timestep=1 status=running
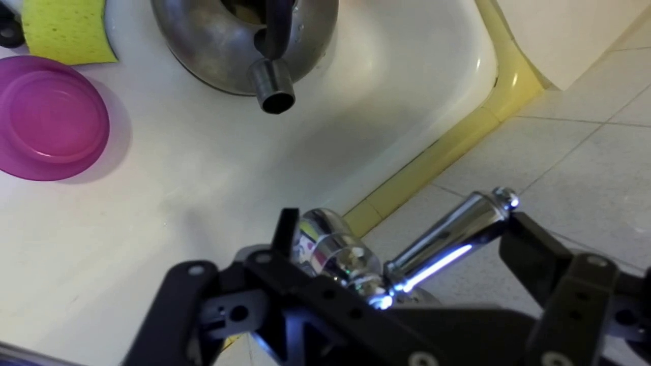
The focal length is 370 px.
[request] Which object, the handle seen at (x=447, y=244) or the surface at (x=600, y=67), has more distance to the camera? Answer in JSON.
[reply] {"result": "surface at (x=600, y=67)"}
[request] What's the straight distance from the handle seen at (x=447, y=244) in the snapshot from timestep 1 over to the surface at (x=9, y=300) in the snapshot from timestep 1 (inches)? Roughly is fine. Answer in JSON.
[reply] {"result_in": 20}
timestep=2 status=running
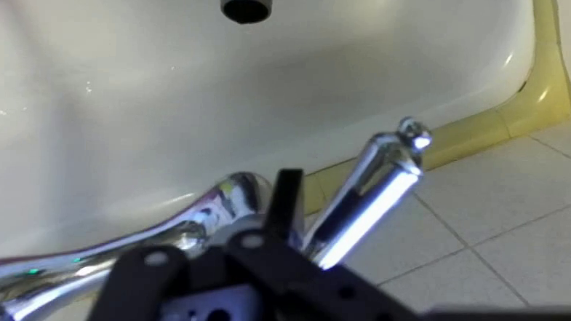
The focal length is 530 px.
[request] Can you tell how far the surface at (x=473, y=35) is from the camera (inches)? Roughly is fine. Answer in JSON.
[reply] {"result_in": 17}
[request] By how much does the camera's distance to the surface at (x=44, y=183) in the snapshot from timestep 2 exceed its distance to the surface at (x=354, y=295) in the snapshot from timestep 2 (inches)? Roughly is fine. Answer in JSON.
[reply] {"result_in": 13}
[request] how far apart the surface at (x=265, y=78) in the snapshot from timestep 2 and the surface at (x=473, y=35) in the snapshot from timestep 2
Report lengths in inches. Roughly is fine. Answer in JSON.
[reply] {"result_in": 8}
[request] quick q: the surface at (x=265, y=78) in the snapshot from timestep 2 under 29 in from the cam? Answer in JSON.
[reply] {"result": true}
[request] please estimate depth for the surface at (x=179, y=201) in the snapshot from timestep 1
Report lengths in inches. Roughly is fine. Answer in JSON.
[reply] {"result_in": 18}
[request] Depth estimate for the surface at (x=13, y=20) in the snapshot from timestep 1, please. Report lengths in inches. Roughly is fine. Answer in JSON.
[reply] {"result_in": 14}
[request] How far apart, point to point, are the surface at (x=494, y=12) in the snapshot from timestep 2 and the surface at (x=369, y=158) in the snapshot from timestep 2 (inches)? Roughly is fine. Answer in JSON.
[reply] {"result_in": 12}
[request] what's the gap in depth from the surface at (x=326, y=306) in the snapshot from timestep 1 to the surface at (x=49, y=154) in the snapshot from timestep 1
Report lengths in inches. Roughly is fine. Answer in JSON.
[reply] {"result_in": 12}
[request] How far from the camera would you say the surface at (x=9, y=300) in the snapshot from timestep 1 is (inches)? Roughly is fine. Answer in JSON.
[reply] {"result_in": 17}
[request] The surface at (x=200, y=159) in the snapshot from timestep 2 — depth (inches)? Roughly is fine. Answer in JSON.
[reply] {"result_in": 16}
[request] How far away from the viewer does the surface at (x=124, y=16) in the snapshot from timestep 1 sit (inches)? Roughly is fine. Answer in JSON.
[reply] {"result_in": 16}
